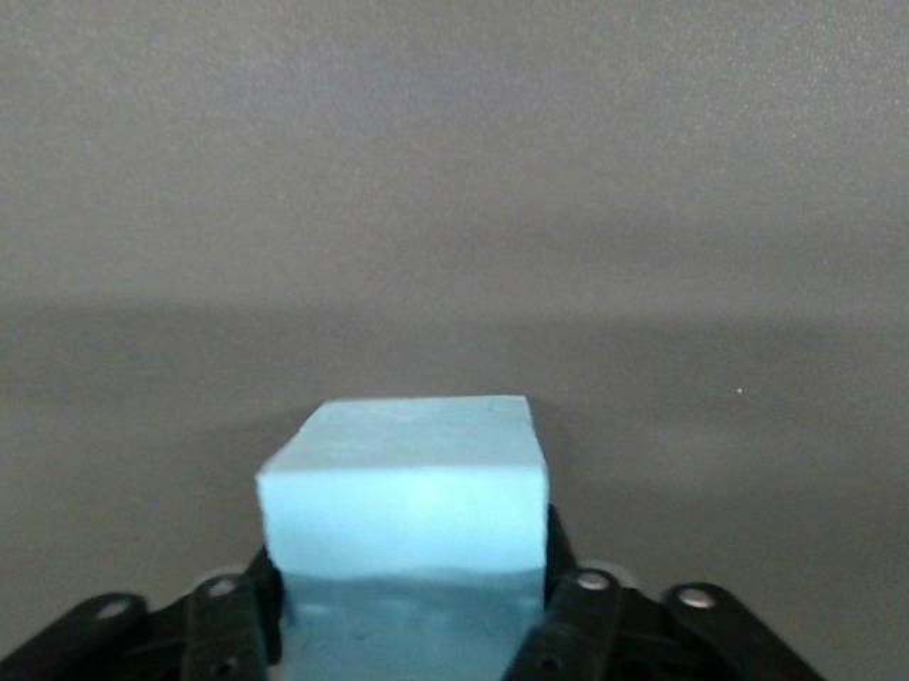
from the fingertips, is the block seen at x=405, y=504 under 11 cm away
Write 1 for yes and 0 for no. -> 1
